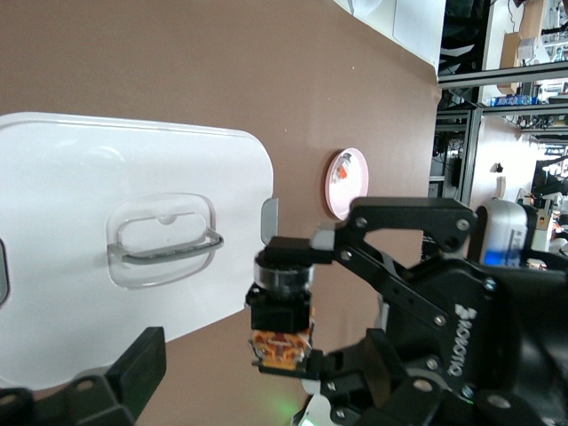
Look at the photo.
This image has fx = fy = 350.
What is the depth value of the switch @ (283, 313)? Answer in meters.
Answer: The z-distance from the camera to the switch @ (283, 313) is 0.199 m.
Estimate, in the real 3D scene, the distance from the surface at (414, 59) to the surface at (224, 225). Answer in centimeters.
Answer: A straight line from the surface at (414, 59) to the surface at (224, 225) would be 98.6 cm long.
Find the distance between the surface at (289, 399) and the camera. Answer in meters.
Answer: The depth of the surface at (289, 399) is 0.846 m.
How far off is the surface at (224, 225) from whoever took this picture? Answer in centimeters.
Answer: Along the camera's viewing axis, the surface at (224, 225) is 41.7 cm out.
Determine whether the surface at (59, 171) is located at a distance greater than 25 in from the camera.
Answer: No
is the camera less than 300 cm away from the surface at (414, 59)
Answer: Yes
